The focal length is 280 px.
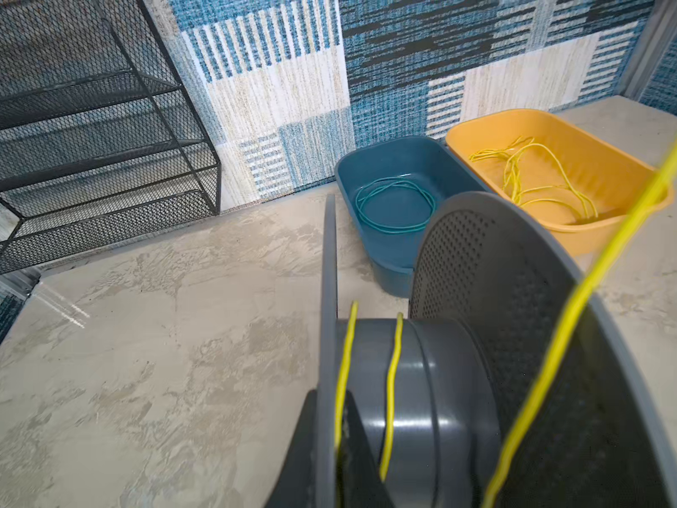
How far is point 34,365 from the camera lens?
0.36 metres

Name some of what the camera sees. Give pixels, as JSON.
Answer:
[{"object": "yellow bin", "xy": [601, 237]}, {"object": "coiled teal cable", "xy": [395, 202]}]

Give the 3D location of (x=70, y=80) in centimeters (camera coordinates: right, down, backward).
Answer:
(-35.4, -21.5, -36.0)

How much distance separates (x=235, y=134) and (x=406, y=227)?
0.31m

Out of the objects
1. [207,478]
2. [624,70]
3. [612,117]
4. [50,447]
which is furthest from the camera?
[624,70]

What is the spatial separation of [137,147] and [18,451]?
1.216 ft

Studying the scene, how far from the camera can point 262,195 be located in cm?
53.6

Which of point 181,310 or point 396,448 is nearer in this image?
point 396,448

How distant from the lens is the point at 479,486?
0.362ft

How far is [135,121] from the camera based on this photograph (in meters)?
0.41

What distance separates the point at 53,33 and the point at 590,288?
54.6 cm

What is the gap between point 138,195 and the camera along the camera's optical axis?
45.8cm

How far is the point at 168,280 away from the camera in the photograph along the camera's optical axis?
426mm

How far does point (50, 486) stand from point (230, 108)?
463 mm

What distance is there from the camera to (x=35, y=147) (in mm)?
395

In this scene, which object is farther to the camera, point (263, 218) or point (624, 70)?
point (624, 70)

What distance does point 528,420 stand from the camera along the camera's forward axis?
0.09 m

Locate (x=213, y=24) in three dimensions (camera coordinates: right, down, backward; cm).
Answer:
(-16.6, -28.5, -36.4)
